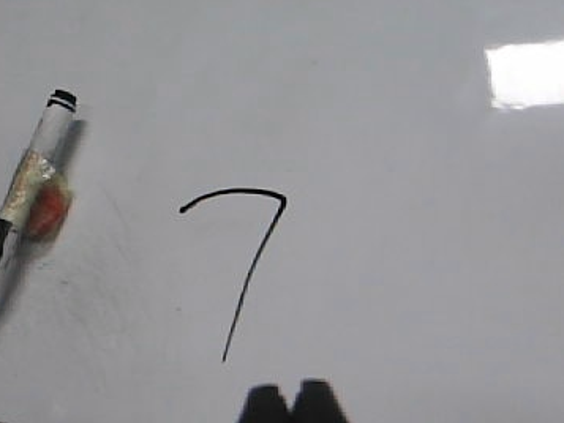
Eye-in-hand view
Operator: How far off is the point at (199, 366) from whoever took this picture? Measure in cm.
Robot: Its depth is about 37.2 centimetres.
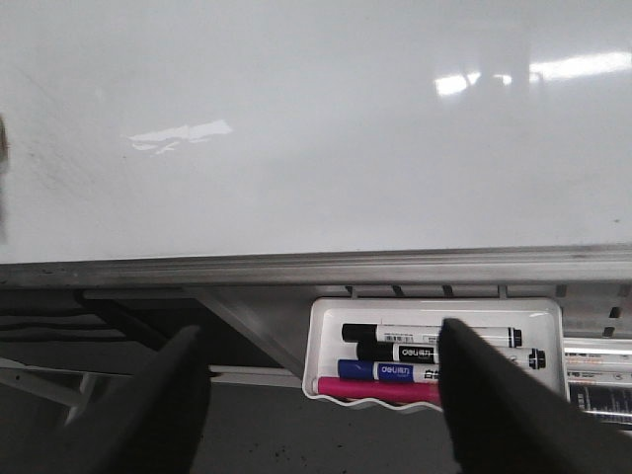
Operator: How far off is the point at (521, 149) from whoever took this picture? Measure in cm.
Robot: Its depth is about 22.8 centimetres.
